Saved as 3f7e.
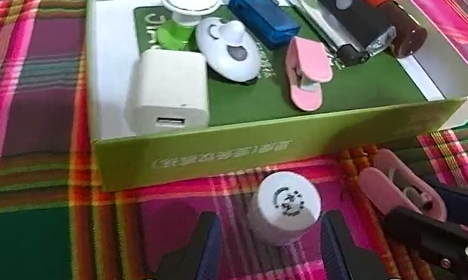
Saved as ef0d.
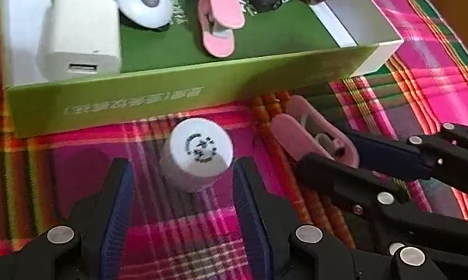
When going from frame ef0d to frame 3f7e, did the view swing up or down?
up
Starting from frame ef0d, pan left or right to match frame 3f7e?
left
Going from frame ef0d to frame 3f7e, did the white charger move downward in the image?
yes
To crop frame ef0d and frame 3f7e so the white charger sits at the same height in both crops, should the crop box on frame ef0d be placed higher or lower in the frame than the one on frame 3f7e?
higher
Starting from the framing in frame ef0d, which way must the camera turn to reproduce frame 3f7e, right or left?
left
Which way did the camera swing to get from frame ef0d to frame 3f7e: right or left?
left
